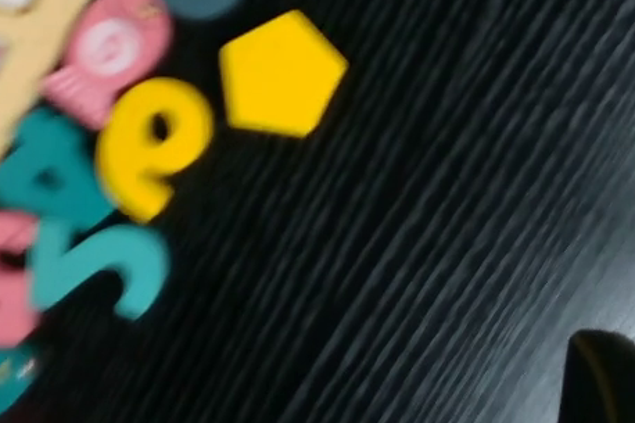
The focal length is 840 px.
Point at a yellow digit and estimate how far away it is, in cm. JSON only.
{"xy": [151, 144], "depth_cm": 25.0}
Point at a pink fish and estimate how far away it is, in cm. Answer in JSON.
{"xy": [106, 52], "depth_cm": 24.6}
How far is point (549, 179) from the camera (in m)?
0.257
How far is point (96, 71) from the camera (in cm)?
24.6
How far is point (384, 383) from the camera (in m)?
0.258
